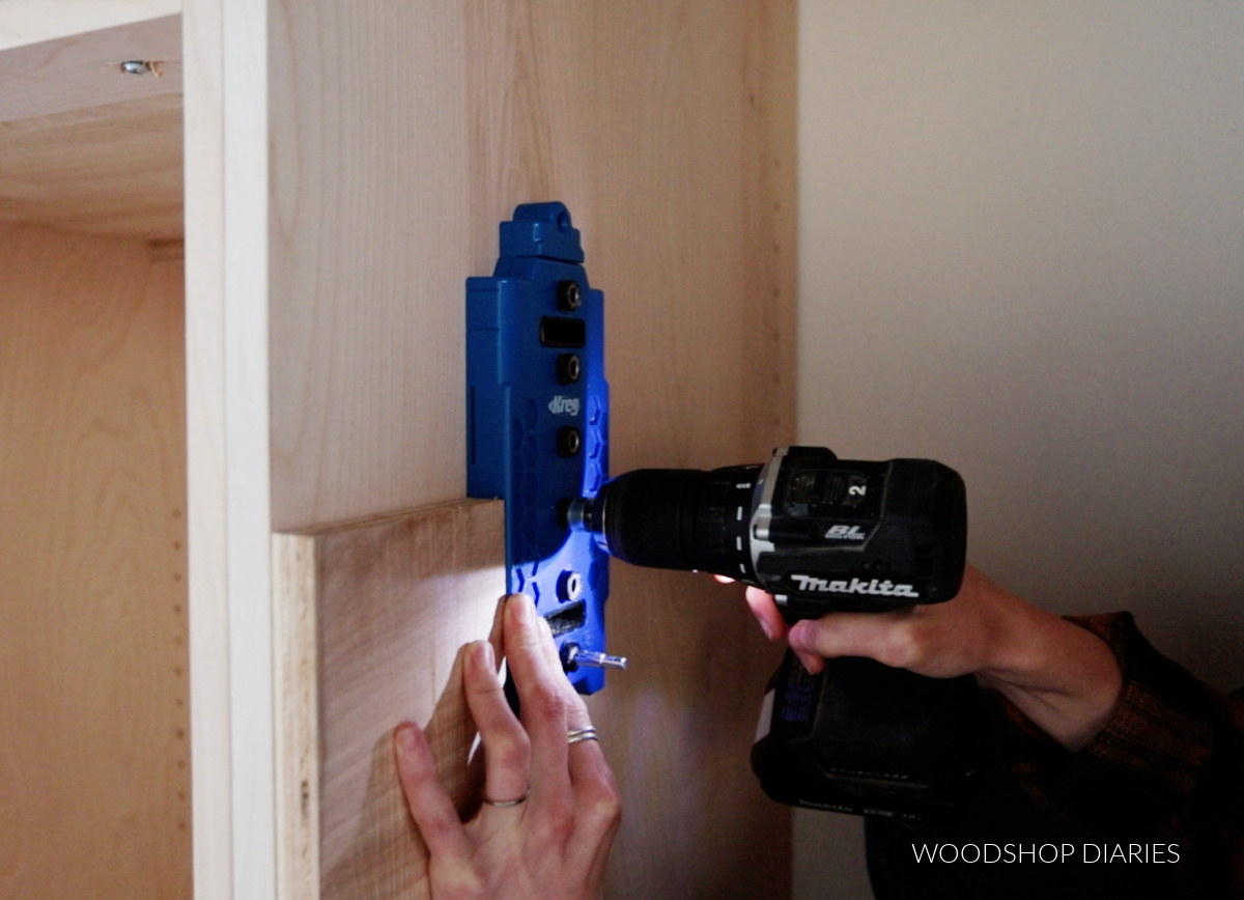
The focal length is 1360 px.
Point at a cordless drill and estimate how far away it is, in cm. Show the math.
Location: (813, 578)
Endpoints: (723, 470), (954, 806)
Span in pixels = √((954 − 723)² + (806 − 470)²) = 408 px
Real span ≈ 17.0 cm
Distance = focal length × real span / span in pixels = 1360 × 17.0 / 408 = 56.7 cm
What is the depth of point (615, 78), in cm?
65.6
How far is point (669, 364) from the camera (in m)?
0.719
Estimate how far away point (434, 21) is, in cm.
52.5
